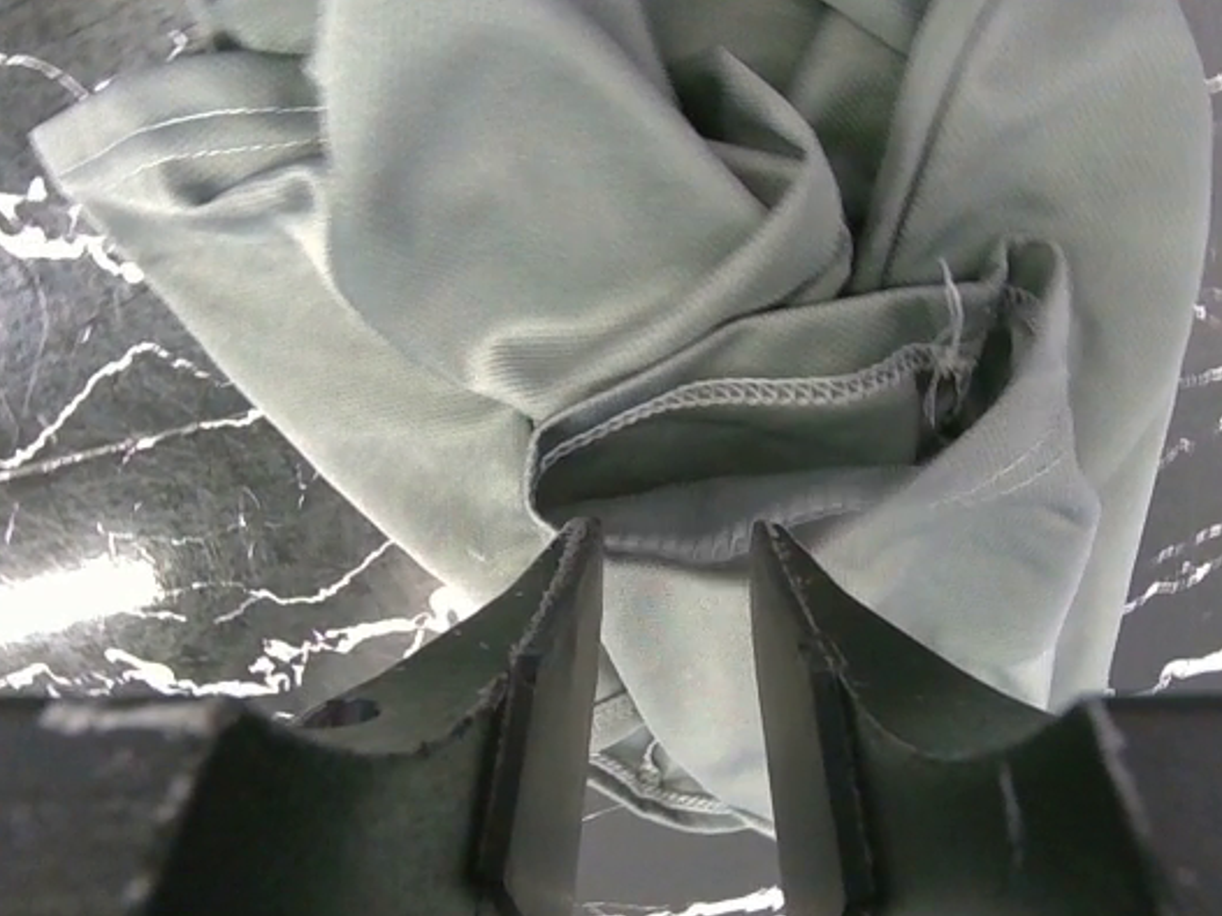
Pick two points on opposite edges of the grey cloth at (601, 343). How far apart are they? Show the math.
True size ≈ 23.8 cm
Edges: (202, 343), (1186, 343)
Size in pixels = 1186 - 202 = 984 px
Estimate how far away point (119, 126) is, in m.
0.173
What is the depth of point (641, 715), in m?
0.234
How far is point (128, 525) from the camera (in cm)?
25.5
